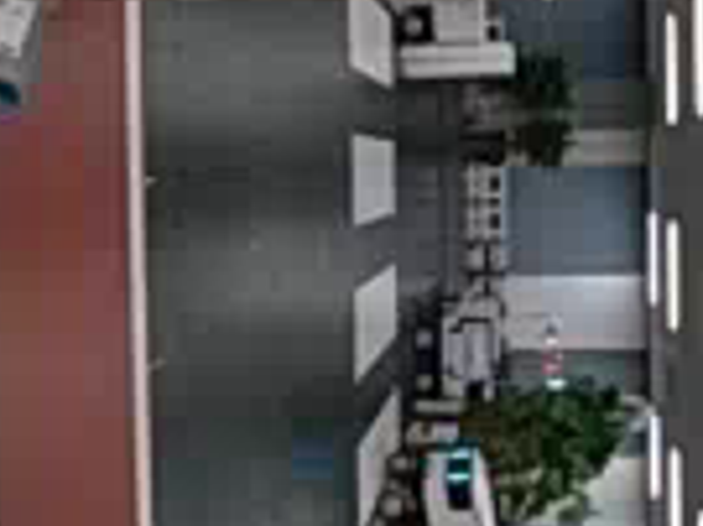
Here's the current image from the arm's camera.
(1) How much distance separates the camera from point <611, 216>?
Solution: 1108.1 cm.
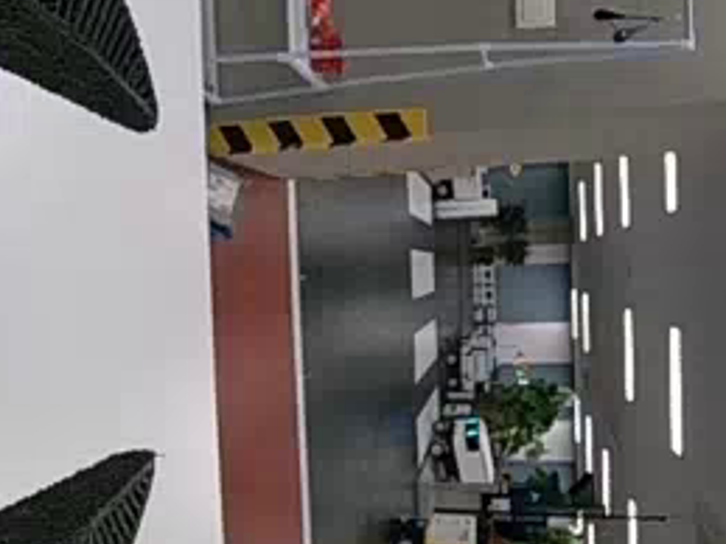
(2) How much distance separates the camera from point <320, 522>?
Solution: 347.0 cm.
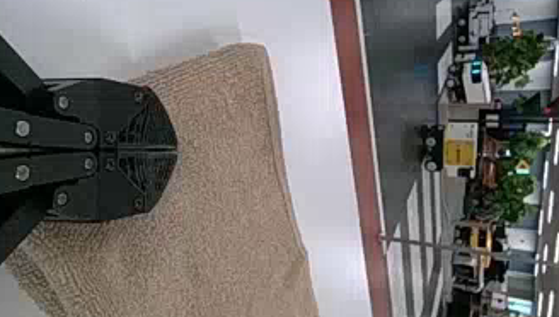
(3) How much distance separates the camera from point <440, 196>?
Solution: 649.3 cm.
